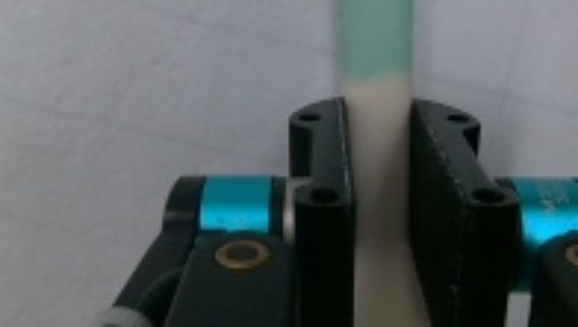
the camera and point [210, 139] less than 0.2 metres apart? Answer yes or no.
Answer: yes
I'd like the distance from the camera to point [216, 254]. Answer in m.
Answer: about 0.071 metres
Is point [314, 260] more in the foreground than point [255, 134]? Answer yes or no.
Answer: yes
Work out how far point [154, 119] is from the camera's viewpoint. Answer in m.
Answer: about 0.109 metres
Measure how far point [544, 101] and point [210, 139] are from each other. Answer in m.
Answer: about 0.057 metres
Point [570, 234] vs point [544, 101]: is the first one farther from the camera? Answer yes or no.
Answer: no
